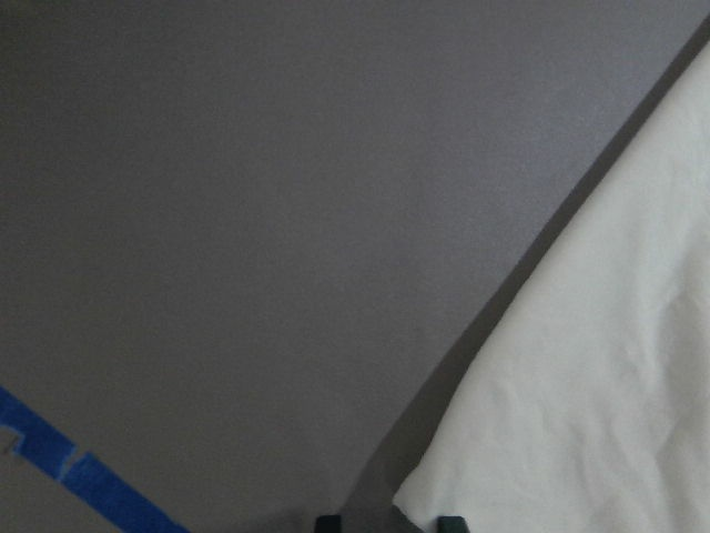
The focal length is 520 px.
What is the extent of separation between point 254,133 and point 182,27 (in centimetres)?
3.4

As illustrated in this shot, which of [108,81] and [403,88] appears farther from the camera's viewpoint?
[403,88]

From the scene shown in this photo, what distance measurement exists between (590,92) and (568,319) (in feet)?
0.269

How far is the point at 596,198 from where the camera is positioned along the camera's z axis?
7.38 inches

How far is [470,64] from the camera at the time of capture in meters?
0.171

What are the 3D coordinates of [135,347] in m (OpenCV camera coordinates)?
(-0.061, 0.021, 0.142)

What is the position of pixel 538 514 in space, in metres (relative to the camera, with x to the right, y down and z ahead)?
(0.064, 0.086, 0.181)

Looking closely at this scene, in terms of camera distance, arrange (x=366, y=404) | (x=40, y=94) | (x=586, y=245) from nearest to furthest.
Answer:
(x=40, y=94), (x=366, y=404), (x=586, y=245)

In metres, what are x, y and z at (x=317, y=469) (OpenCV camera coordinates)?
(-0.012, 0.061, 0.159)

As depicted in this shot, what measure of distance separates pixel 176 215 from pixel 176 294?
0.87 inches

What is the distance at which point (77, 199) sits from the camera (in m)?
0.137

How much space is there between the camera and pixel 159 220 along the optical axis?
0.470ft

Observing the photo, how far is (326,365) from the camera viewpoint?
0.159 m

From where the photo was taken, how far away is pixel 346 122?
15.9 cm

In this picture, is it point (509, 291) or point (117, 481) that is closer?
point (117, 481)

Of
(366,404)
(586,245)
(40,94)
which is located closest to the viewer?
(40,94)

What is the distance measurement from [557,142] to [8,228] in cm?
17.2

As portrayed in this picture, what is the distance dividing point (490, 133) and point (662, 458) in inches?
5.27

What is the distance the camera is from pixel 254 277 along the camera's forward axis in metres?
0.151

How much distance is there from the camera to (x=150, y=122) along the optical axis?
0.465 ft

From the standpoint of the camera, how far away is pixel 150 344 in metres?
0.143
